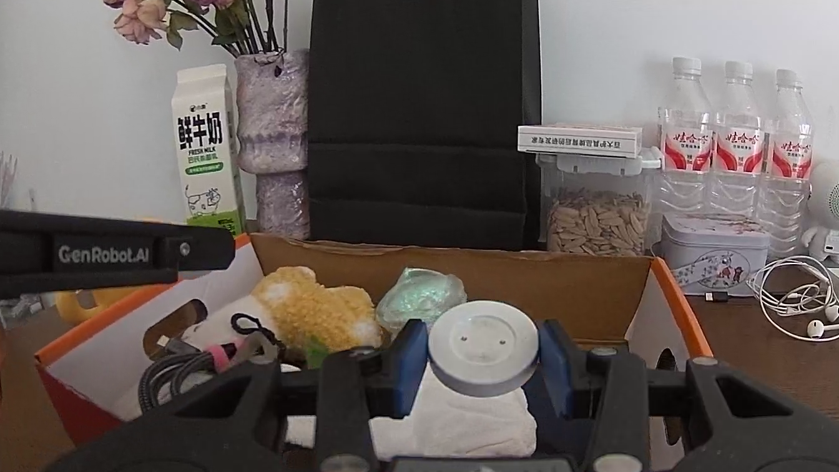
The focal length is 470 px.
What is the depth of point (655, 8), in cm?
46.9
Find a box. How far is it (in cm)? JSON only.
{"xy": [677, 301], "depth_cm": 24.2}
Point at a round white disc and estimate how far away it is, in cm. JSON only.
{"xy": [483, 354], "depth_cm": 12.8}
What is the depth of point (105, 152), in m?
0.787
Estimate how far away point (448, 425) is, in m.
0.189
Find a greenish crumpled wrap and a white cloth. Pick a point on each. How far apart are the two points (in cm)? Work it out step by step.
Greenish crumpled wrap: pixel (421, 292), depth ~ 29.6 cm
White cloth: pixel (471, 420), depth ~ 19.2 cm
Offset across the image ~ 5.5 cm
Depth offset = 29.6 - 19.2 = 10.4 cm
Total distance = sqrt(offset across the image**2 + depth offset**2) = sqrt(5.5**2 + 10.4**2) = 11.8 cm
